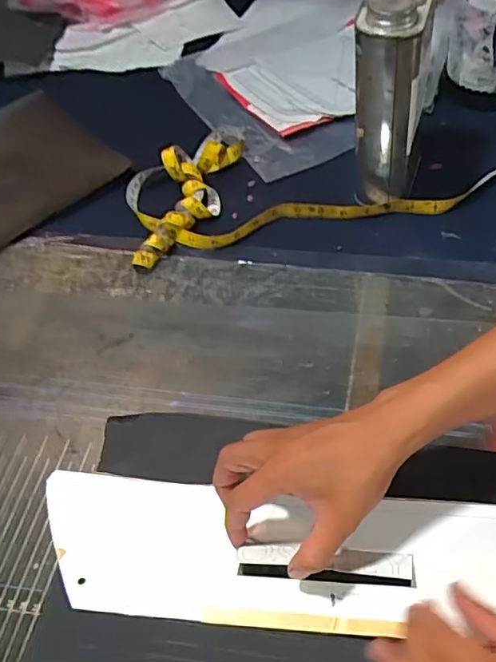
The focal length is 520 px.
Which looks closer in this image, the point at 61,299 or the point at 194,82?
the point at 61,299

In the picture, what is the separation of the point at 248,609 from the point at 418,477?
0.164 meters

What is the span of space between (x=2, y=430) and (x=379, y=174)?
1.417 feet

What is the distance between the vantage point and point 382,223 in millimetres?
584

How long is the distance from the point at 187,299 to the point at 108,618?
30.3 centimetres

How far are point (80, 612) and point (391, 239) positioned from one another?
1.476ft

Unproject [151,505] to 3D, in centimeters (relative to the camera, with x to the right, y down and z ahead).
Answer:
(-7.3, 14.3, 42.0)

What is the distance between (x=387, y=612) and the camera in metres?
0.327

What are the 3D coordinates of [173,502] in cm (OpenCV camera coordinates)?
(-5.6, 14.1, 41.8)

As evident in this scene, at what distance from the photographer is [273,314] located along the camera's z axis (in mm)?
522

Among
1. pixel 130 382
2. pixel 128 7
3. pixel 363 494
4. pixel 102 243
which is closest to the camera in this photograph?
pixel 363 494

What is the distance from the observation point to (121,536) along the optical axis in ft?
1.345

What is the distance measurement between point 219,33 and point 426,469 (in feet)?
2.220

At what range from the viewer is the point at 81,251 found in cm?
61.7

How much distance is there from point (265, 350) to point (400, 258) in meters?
0.177

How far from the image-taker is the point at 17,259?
2.031ft

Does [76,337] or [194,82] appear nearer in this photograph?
[76,337]

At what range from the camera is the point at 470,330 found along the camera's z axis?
1.565 feet

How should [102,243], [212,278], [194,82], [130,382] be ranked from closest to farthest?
[130,382]
[212,278]
[102,243]
[194,82]

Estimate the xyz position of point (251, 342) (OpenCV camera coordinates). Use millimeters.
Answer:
(9, 16, 508)

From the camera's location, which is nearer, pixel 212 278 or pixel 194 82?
pixel 212 278

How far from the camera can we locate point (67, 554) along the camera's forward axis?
407 mm

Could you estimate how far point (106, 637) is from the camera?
0.363 m
